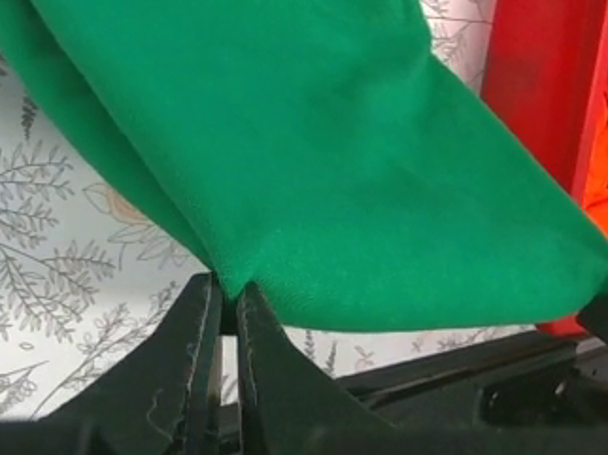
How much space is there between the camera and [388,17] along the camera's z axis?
0.344 metres

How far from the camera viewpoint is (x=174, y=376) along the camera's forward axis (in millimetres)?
91

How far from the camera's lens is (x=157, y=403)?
0.082 metres

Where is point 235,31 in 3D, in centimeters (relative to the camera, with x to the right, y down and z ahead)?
(-2.9, -8.2, 30.4)

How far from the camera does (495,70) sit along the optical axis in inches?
17.76

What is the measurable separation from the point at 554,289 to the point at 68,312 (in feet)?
0.612

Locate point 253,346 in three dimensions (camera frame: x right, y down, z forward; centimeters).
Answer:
(-0.7, 1.6, 10.4)

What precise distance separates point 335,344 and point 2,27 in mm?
251

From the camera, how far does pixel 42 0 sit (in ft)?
0.751

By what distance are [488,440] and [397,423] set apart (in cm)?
44.4

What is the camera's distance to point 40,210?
0.277 m

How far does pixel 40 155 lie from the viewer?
10.74 inches

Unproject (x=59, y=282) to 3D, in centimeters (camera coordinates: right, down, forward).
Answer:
(-9.8, 2.2, 28.9)

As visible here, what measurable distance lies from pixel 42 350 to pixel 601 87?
30.5 cm

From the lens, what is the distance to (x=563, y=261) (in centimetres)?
28.5

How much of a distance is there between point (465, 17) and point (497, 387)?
263 millimetres

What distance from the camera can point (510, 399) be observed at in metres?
0.560

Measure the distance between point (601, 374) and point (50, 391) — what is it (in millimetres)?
494
